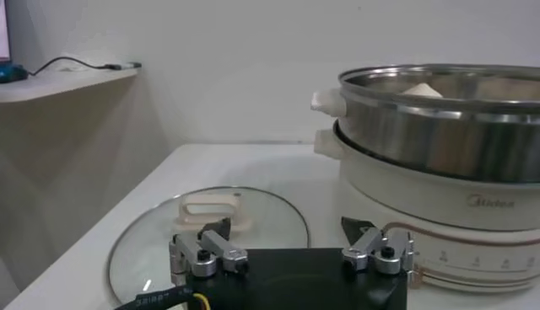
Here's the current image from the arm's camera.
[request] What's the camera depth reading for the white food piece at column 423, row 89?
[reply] 411 millimetres
